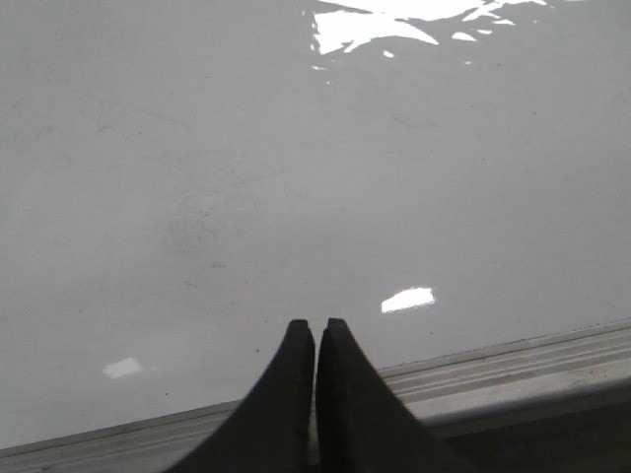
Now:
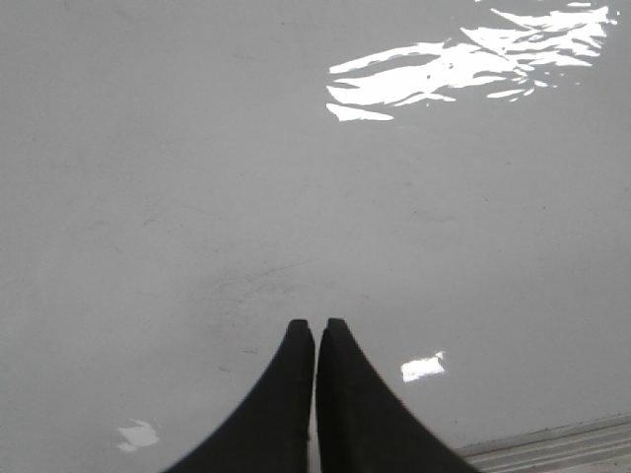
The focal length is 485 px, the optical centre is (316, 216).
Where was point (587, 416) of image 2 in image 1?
[565, 326]
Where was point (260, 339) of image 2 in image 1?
[229, 253]
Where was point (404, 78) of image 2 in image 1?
out of view
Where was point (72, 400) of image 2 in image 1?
[30, 317]
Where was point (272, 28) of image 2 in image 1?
out of view
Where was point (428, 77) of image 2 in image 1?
out of view
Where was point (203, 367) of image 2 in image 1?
[169, 282]
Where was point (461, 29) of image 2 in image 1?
out of view
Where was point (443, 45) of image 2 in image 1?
out of view
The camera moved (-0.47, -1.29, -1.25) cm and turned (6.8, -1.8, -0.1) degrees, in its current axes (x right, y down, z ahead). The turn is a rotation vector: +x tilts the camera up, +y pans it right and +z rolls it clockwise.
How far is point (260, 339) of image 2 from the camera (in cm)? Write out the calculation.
In image 1: (229, 253)
Lens distortion: small
Corrected for the turn = (229, 253) rotated by (-6.8, 1.8, 0.1) degrees = (243, 311)
Shift in y = 311 - 339 = -28 px
Pixels from centre = 311 - 216 = 95 px
Depth = (focal length × move down - pixels from centre × move ahead) / shift = (485 × (-1.29) - 95 × (-1.25)) / (-28) = (-625.65 - (-118.75)) / (-28) = -506.9 / (-28) = 18.1 cm
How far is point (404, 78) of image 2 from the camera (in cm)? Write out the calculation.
In image 1: out of view, so can't triangulate
Depth ≈ 20.1 cm
